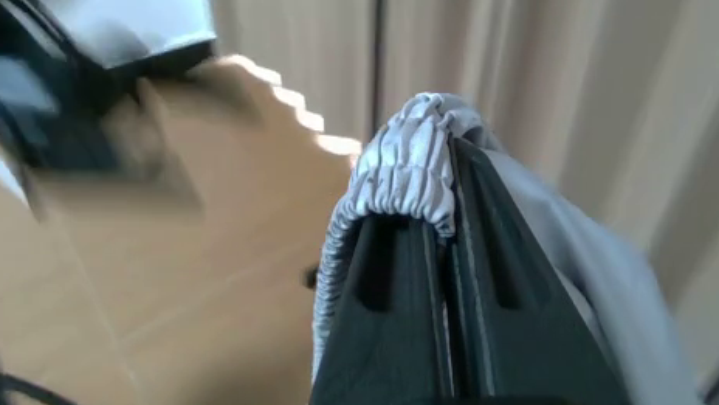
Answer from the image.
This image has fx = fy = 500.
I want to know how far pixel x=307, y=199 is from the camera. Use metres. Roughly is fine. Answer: approx. 1.5 m
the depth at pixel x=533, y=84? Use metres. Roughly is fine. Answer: approx. 0.9 m
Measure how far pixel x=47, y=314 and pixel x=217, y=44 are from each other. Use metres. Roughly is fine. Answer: approx. 1.3 m
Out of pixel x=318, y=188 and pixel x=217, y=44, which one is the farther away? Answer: pixel x=217, y=44
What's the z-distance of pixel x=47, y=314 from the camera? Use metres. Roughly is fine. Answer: approx. 1.2 m
